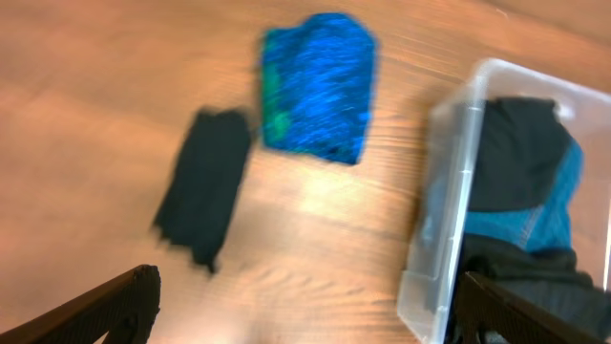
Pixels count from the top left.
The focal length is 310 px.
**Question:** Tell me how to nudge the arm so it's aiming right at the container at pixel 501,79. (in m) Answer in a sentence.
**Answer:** The planar move that aligns the end effector with the container is 0.260 m right and 0.003 m up.

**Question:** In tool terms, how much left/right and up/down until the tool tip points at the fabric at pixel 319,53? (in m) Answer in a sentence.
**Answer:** For a straight-on approach to the fabric at pixel 319,53, shift the end effector 0.017 m right and 0.031 m up.

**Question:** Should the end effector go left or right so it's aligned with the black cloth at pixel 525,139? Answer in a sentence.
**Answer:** To reach the black cloth at pixel 525,139, the hand has to go right.

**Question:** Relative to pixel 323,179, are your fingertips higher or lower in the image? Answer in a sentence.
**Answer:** In the image, the fingertips appear lower than pixel 323,179.

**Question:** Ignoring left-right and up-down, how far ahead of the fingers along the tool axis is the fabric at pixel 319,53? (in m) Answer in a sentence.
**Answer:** The fabric at pixel 319,53 lies ahead of the gripper tips, along the gripper axis, by 0.383 m.

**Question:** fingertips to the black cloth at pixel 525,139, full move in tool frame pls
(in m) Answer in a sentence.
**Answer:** The fingertips will meet the black cloth at pixel 525,139 after a gripper-frame move of 0.293 m right, 0.069 m down and 0.318 m forward.

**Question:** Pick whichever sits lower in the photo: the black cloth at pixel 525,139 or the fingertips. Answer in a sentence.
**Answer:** The fingertips are lower in the photo.

